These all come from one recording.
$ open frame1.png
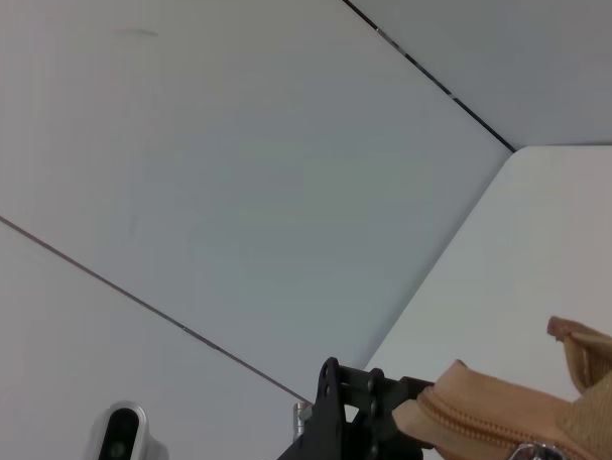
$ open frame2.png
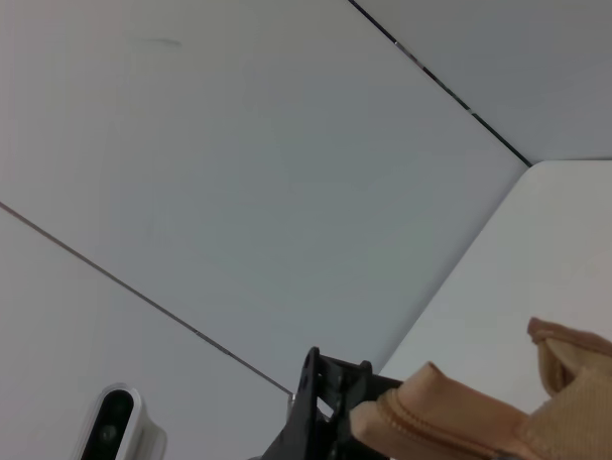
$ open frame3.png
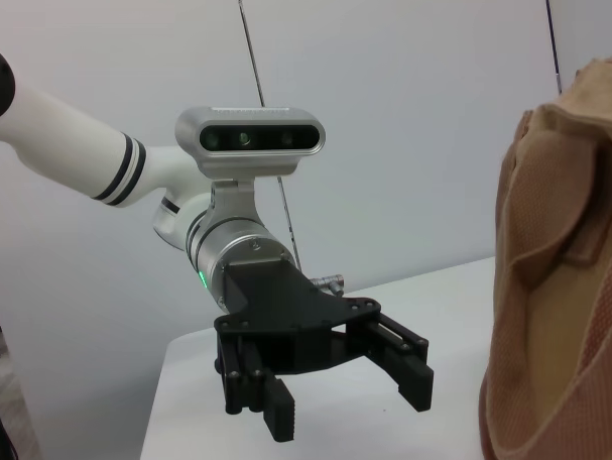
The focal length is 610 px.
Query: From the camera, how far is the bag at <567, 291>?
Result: About 28.7 centimetres.
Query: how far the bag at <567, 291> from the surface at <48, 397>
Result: It's about 71.4 centimetres.
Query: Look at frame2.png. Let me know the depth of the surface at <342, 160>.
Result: I'd estimate 70.8 centimetres.
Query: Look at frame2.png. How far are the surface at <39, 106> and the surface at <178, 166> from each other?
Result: That's roughly 14.7 centimetres.
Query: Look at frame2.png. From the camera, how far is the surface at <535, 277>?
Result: Looks like 60.6 centimetres.
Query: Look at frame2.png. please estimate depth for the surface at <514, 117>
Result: It's about 68.3 centimetres away.
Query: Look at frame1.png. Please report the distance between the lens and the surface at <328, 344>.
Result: Roughly 73.2 centimetres.
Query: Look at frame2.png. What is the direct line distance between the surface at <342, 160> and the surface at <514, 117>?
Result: They're about 19.7 centimetres apart.
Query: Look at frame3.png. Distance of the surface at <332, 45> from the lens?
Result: The camera is 78.5 centimetres from the surface at <332, 45>.
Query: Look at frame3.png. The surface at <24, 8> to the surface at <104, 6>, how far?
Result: Roughly 9.0 centimetres.
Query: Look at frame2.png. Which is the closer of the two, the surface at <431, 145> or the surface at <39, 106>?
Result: The surface at <39, 106> is closer to the camera.
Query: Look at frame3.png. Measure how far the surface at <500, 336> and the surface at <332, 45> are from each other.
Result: Around 56.9 centimetres, point to point.
